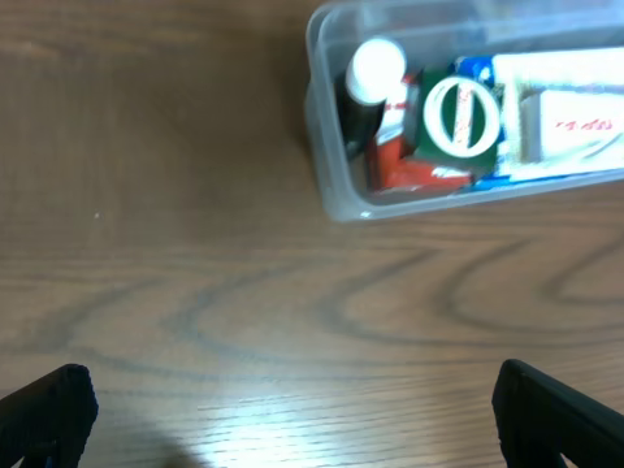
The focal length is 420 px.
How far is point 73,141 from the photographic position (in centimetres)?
31.4

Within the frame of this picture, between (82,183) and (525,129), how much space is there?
35.0 cm

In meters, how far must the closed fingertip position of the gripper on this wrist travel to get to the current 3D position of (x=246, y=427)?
0.251

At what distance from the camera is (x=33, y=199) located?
11.96 inches

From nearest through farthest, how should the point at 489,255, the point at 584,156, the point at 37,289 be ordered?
the point at 37,289, the point at 584,156, the point at 489,255

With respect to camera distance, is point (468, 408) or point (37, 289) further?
point (468, 408)

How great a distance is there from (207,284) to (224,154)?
4.08 inches

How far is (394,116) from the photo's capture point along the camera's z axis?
12.60 inches

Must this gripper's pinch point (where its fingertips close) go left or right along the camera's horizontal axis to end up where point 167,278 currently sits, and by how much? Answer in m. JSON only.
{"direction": "left", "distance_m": 0.104}

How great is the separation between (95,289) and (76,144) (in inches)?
4.43

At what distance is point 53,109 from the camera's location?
31.4 centimetres

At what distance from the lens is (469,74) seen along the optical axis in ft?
1.133

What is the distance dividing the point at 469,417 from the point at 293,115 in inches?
11.20

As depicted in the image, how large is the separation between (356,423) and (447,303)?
120 mm

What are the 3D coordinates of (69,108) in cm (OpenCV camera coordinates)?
(-18.9, -9.8, 31.6)

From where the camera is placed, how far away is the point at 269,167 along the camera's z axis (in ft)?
1.111

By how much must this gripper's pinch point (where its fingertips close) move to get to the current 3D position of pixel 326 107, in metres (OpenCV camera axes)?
(0.016, -0.110, 0.158)

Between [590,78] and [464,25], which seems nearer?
[464,25]

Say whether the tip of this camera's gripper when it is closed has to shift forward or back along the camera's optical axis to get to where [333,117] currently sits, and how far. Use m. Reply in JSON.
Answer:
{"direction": "forward", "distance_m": 0.154}

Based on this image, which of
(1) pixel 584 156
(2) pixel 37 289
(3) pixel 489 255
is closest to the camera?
(2) pixel 37 289

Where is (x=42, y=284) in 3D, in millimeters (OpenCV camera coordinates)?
(-201, 37, 299)

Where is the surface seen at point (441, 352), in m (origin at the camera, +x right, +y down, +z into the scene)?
(0.104, 0.096, 0.348)

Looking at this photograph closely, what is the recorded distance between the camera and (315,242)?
0.339 m

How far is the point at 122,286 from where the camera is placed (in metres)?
0.309

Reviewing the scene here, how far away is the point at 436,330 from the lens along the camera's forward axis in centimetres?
34.9

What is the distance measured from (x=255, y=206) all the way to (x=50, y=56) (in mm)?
201

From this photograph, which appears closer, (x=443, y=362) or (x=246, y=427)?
(x=246, y=427)
